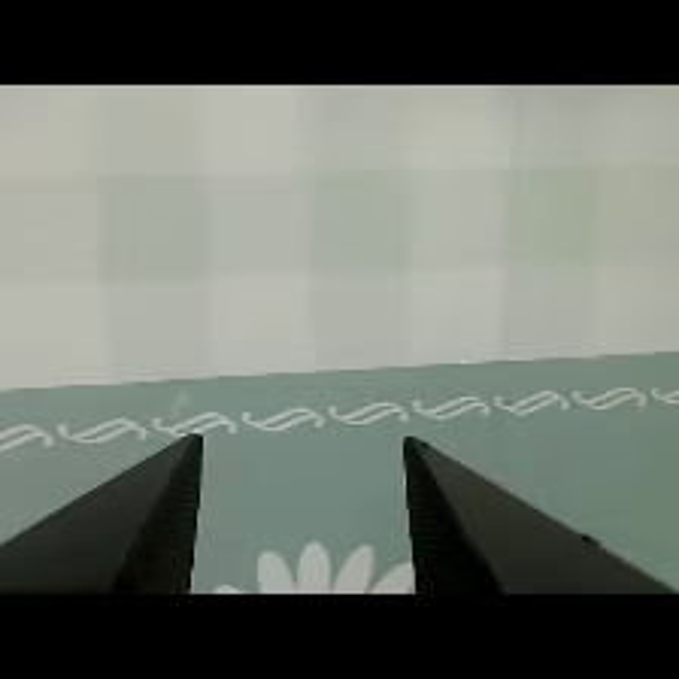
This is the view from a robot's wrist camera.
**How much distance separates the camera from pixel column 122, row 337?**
0.27 metres

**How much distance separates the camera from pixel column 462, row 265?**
0.29 metres

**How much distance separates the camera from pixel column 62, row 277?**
0.27 metres

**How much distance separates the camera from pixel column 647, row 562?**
0.33 metres

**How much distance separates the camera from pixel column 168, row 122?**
0.27 metres

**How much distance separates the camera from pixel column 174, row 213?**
0.27 metres

